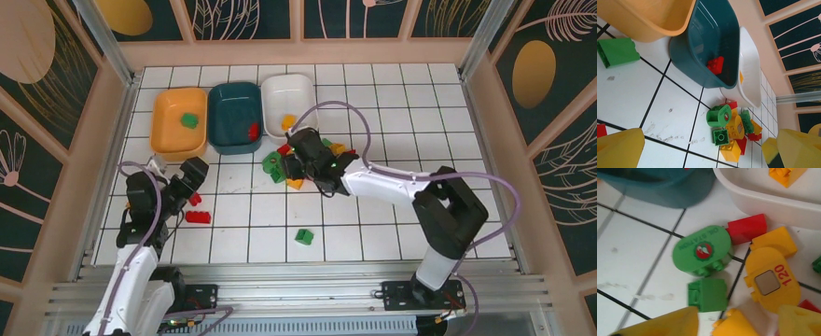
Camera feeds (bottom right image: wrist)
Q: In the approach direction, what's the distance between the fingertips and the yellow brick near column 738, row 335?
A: Roughly 3.5 centimeters ahead of the tips.
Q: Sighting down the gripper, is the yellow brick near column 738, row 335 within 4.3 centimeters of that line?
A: No
